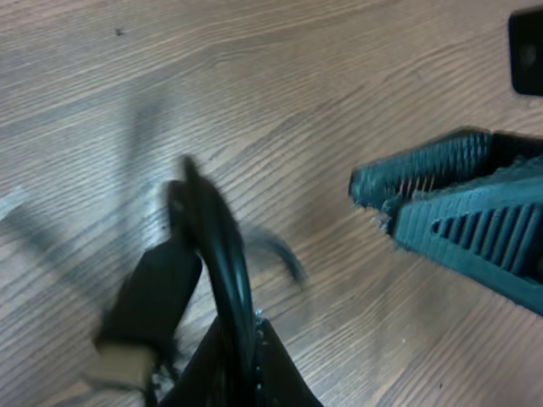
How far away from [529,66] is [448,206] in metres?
0.09

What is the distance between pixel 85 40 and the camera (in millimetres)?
331

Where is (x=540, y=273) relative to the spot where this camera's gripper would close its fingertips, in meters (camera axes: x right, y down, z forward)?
(0.110, -0.007, 0.052)

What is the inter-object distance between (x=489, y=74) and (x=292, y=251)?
0.40m

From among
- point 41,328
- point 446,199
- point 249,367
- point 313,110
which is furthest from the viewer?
point 313,110

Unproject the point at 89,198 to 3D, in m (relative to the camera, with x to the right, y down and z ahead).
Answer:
(-0.156, -0.004, 0.306)

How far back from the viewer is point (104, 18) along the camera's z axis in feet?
1.12

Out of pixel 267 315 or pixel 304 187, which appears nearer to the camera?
pixel 267 315

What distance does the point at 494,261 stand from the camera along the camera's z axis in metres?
0.15

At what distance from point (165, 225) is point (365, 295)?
215 mm

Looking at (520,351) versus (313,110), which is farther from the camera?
(520,351)

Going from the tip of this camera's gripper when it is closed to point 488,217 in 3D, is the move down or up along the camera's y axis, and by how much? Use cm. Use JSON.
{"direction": "up", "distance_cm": 2.9}

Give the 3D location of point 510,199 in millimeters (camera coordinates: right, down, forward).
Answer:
(88, -1, 140)

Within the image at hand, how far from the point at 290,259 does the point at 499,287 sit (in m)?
0.23

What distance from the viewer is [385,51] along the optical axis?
0.46 metres

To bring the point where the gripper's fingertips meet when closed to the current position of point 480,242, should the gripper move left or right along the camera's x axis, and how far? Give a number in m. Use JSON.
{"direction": "right", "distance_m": 0.087}

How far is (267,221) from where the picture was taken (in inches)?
14.25

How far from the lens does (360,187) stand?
0.20m

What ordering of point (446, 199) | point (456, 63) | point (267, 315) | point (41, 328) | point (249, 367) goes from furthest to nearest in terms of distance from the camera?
point (456, 63) → point (267, 315) → point (41, 328) → point (446, 199) → point (249, 367)

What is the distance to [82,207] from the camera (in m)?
0.30

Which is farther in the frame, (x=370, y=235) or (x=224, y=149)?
(x=370, y=235)

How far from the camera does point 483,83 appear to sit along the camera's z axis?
0.52 metres

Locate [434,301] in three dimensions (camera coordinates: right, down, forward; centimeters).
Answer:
(17.9, 10.8, 41.5)

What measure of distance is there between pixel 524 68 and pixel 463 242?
0.328ft

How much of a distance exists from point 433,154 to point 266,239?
192 millimetres

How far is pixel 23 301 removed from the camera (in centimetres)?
27.3

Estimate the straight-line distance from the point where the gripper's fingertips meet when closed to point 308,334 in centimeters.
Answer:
27.8
